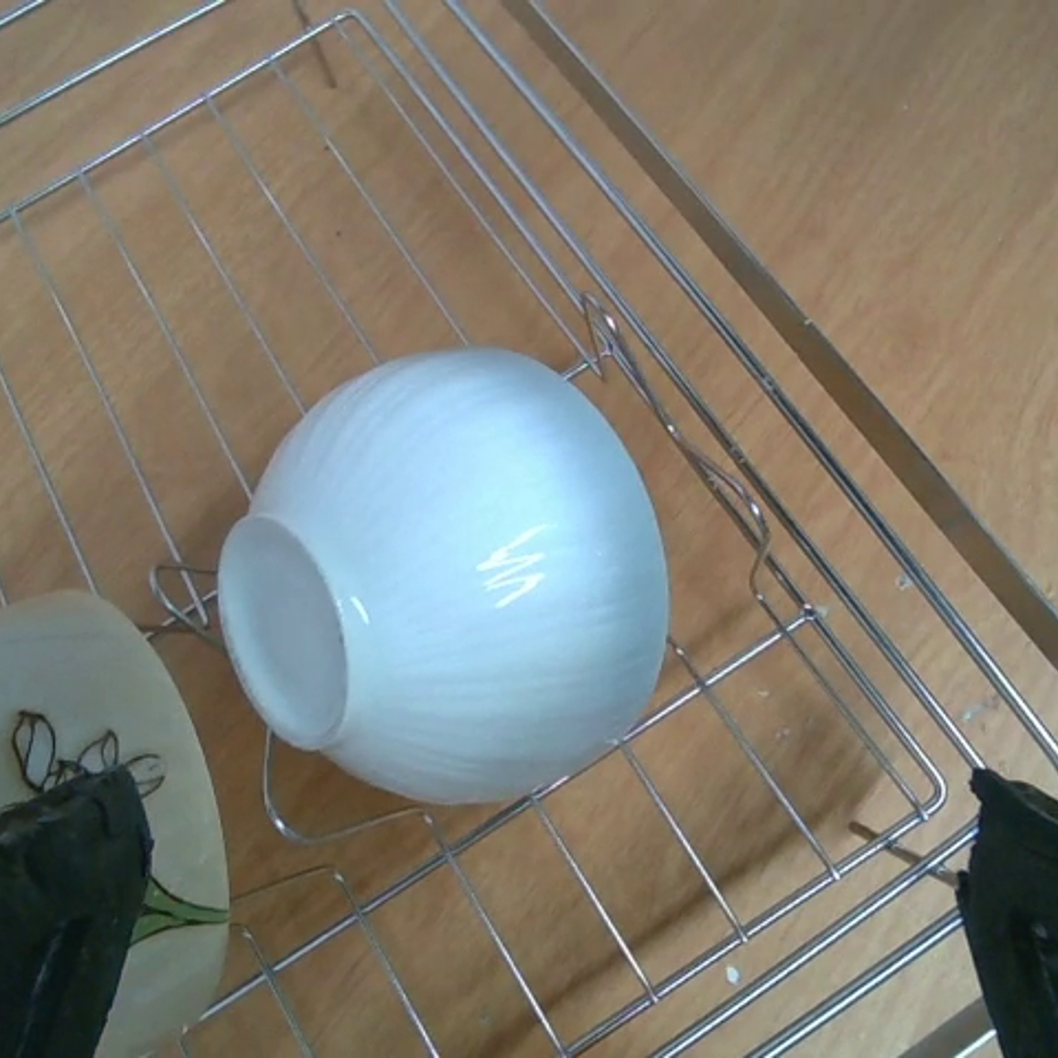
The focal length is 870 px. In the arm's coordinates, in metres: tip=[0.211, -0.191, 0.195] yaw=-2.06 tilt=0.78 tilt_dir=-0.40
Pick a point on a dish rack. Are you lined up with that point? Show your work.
Dish rack: pixel (360, 82)
Spot straight below the gripper: (604, 817)
Offset right in the picture: about -0.101 m
Offset up in the picture: about 0.298 m
Picture right, in the arm's axes = (cos(yaw), sin(yaw)) = (cos(-2.06), sin(-2.06)) = (-0.470, -0.883)
Picture up, in the arm's axes = (-sin(yaw), cos(yaw)) = (0.883, -0.470)
Move = offset right * picture right + offset up * picture up = -0.101 * (-0.470, -0.883) + 0.298 * (0.883, -0.470) = (0.311, -0.051) m
New position = tip + move = (0.211, -0.191) + (0.311, -0.051) = (0.522, -0.242) m
Distance to move = sqrt(0.311^2 + (-0.051)^2) = 0.315 m
Lined up (within 0.02 m)? 0.315 >= 0.02, so no
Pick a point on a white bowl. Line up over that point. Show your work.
White bowl: pixel (444, 585)
Spot straight below the gripper: (604, 817)
Offset right in the picture: about -0.028 m
Offset up in the picture: about 0.045 m
Picture right, in the arm's axes = (cos(yaw), sin(yaw)) = (cos(-2.06), sin(-2.06)) = (-0.470, -0.883)
Picture up, in the arm's axes = (-sin(yaw), cos(yaw)) = (0.883, -0.470)
Move = offset right * picture right + offset up * picture up = -0.028 * (-0.470, -0.883) + 0.045 * (0.883, -0.470) = (0.053, 0.004) m
New position = tip + move = (0.211, -0.191) + (0.053, 0.004) = (0.264, -0.187) m
Distance to move = sqrt(0.053^2 + 0.004^2) = 0.053 m
Already lined up (within 0.02 m)? 0.053 >= 0.02, so no
